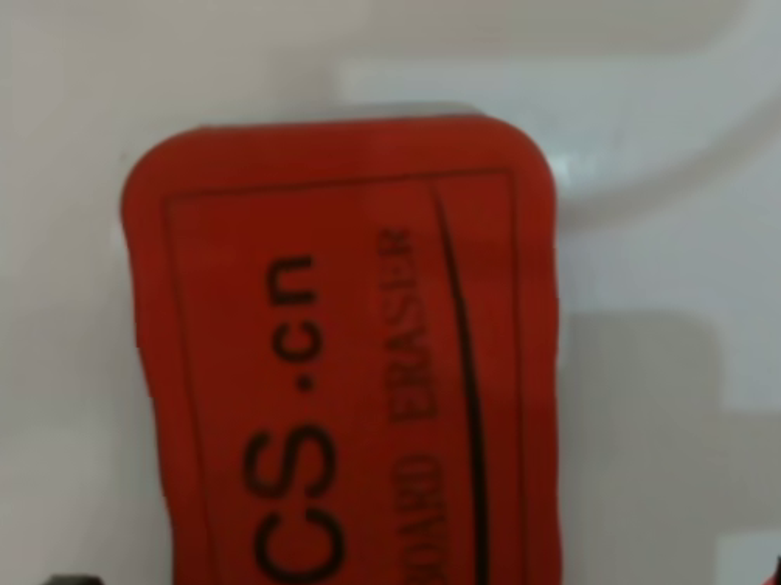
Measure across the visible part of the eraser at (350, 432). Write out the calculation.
Real size ≈ 5.2 cm
Edge pixels: (157, 436), (556, 428)
Apparent size = √((556 − 157)² + (436 − 428)²) = 399 px
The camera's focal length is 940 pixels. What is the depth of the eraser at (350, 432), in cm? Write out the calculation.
Depth = focal length × real size / apparent size = 940 × 5.2 / 399 = 12.3 cm
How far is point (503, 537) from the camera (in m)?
0.129
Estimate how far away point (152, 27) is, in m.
0.124
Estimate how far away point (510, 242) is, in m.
0.120
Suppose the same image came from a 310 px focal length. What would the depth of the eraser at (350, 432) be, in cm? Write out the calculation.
Depth = focal length × real size / apparent size = 310 × 5.2 / 399 = 4.0 cm
